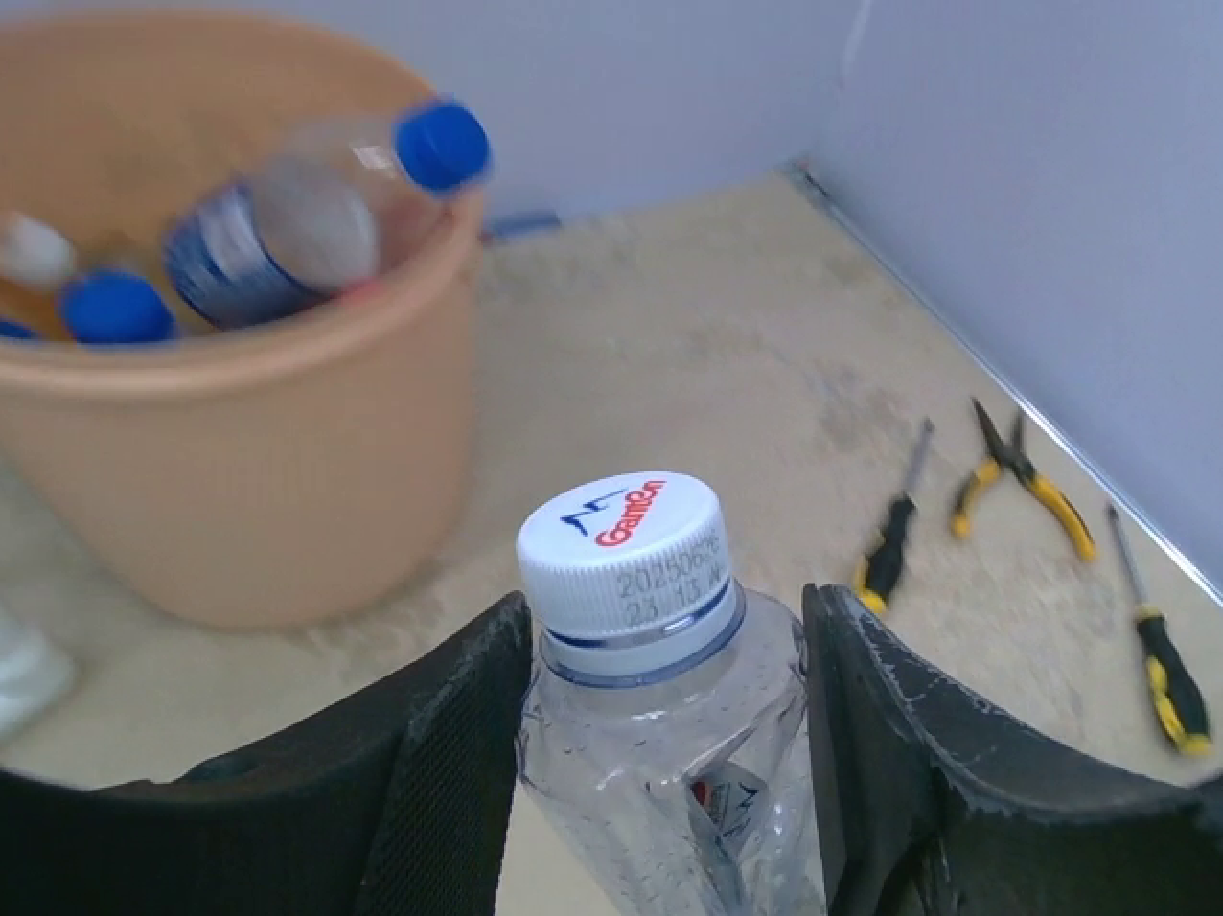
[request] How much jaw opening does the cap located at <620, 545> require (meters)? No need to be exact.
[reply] Around 0.03 m.
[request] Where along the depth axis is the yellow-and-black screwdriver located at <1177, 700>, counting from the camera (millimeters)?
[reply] Around 539 mm.
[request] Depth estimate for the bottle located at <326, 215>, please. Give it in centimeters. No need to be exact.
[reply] Around 33 cm.
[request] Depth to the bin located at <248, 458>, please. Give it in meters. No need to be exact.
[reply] Around 0.32 m.
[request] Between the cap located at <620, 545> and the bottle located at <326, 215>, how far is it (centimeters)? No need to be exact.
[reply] Around 27 cm.
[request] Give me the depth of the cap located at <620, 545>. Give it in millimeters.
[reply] Around 124 mm.
